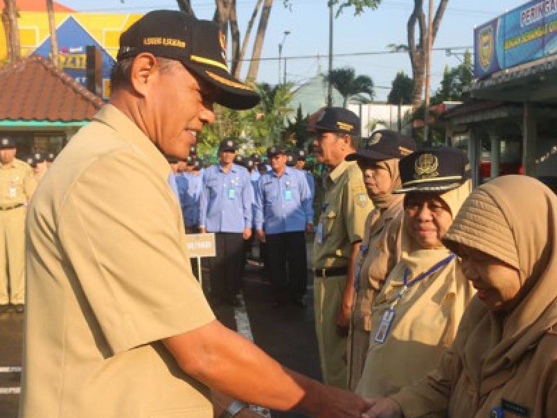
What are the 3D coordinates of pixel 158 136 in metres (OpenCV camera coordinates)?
(-0.32, -0.20, 1.85)

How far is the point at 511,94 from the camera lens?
13.7 m

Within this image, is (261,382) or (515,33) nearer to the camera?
(261,382)

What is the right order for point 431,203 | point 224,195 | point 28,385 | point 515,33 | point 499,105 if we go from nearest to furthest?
1. point 28,385
2. point 431,203
3. point 224,195
4. point 515,33
5. point 499,105

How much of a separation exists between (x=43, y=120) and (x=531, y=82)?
28.8ft

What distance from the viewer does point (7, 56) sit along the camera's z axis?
853 inches

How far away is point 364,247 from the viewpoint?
4114 millimetres

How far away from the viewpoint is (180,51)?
179cm

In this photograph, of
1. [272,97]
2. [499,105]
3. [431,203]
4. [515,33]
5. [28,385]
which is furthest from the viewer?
[272,97]

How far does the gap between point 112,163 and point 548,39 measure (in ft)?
35.7

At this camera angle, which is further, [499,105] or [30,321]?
[499,105]

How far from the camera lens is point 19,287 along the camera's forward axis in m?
9.67

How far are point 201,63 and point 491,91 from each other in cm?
1249

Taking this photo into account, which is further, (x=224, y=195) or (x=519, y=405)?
(x=224, y=195)

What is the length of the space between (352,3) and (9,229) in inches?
620

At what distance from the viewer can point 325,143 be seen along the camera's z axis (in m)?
5.39

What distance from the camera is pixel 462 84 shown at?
2414 cm

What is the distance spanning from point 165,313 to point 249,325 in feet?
22.1

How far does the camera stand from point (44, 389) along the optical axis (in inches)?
63.4

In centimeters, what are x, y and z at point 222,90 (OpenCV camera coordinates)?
(-15, -32, 185)

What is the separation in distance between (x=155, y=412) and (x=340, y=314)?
10.7 feet

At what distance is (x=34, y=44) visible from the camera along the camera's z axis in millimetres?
24517

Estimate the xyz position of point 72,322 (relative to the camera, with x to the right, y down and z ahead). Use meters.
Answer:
(-0.48, 0.27, 1.59)
